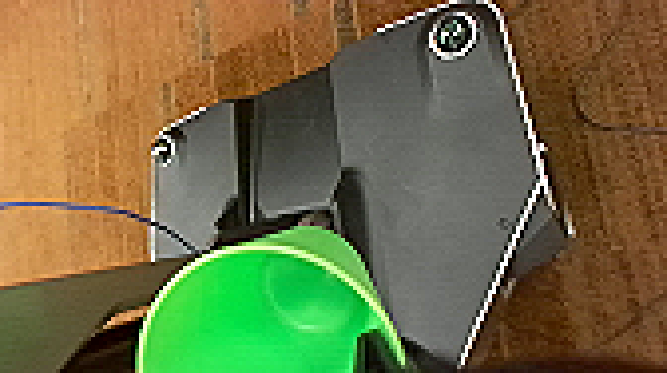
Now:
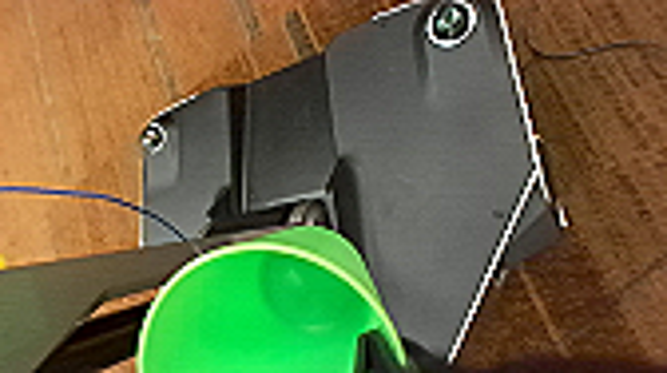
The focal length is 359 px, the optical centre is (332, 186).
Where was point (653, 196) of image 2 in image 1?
[649, 290]
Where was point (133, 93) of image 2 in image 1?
[166, 38]
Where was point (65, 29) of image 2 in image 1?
out of view
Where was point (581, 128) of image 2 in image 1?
[601, 205]
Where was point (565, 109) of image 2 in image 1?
[591, 180]
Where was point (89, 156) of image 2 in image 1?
[113, 91]
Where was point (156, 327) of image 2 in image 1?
on the gripper
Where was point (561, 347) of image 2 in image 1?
out of view
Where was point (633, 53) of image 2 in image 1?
out of view
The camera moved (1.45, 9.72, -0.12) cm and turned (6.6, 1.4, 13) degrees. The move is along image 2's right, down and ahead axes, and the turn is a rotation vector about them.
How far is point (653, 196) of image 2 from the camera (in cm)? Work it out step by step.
In image 1: (649, 290)
Lens distortion: small
With the camera's turn undone = (649, 290) rotated by (-6.6, -1.4, -13) degrees = (662, 258)
Shift in y = 258 - 196 = 62 px
Pixels from centre = 258 - 186 = 72 px
Depth = (focal length * move down - pixels from centre * move ahead) / shift = (359 * 9.72 - 72 * (-0.12)) / 62 = (3489.48 - (-8.64)) / 62 = 3498.12 / 62 = 56.4 cm
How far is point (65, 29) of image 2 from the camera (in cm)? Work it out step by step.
In image 1: out of view, so can't triangulate
Estimated depth: about 133.4 cm
